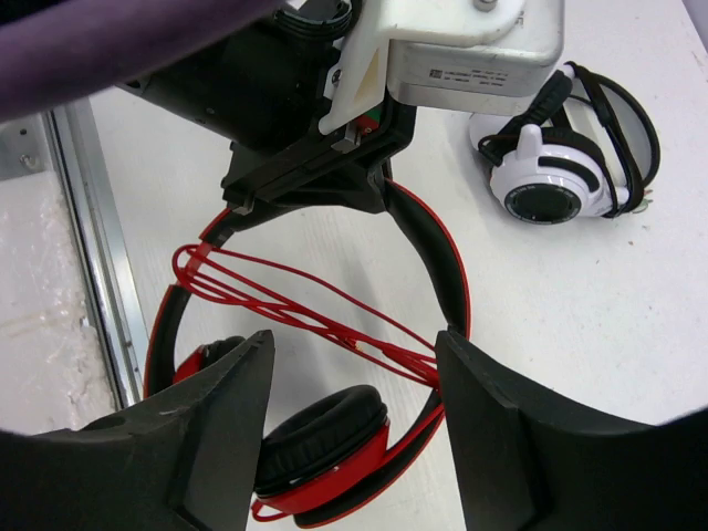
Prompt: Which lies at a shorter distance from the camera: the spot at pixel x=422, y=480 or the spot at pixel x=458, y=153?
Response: spot at pixel x=422, y=480

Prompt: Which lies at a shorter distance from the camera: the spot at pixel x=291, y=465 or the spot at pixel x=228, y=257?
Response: spot at pixel x=291, y=465

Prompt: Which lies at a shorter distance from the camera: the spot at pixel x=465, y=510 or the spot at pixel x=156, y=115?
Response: spot at pixel x=465, y=510

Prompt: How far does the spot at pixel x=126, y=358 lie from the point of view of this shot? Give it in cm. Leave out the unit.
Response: 37.1

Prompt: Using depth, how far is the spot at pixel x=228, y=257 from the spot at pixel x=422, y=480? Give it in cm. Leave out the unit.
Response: 26.6

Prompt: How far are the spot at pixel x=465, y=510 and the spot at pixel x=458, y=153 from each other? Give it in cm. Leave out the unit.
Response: 39.9

